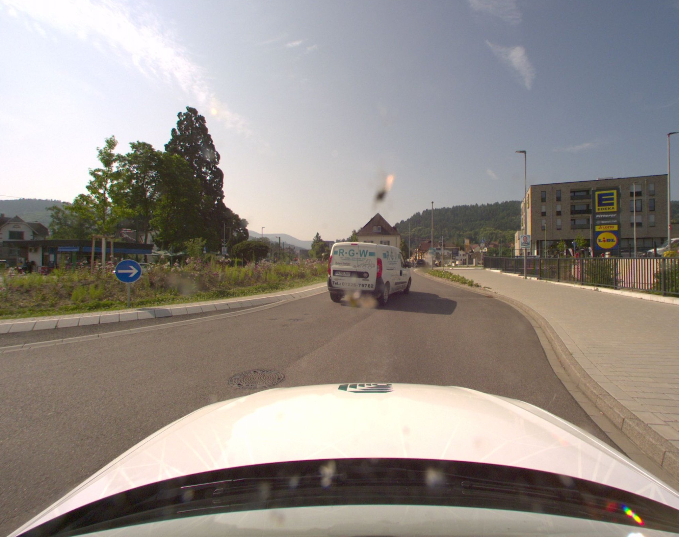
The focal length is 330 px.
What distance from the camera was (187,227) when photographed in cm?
4649

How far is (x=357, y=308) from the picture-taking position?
9.19 metres

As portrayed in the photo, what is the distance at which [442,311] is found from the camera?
28.5 feet

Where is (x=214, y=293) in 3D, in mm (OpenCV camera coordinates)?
(-4358, 879, 11900)

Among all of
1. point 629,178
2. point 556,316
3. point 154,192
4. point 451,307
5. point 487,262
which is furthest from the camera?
point 629,178

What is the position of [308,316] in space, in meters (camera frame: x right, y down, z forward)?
(-0.75, 1.17, 8.20)

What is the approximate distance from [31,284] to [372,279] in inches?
423

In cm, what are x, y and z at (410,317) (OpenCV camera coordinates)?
(174, 117, 790)

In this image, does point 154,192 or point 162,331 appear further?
point 154,192

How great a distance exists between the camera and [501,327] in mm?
6779

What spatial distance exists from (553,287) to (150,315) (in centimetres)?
1478

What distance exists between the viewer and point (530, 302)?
31.3 ft

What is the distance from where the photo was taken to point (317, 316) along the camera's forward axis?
8.22m

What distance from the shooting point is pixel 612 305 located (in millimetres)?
8550

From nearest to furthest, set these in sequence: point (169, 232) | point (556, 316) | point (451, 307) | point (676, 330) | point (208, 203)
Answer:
point (676, 330), point (556, 316), point (451, 307), point (169, 232), point (208, 203)

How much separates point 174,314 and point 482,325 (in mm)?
7253

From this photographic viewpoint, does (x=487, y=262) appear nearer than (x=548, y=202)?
Yes

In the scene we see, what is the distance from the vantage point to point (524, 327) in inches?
268

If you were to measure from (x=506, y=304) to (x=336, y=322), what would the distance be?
19.3ft

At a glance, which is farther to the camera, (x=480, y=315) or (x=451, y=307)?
(x=451, y=307)

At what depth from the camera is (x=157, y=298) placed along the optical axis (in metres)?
10.7

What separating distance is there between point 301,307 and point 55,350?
509cm

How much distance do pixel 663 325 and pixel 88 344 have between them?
10688 mm
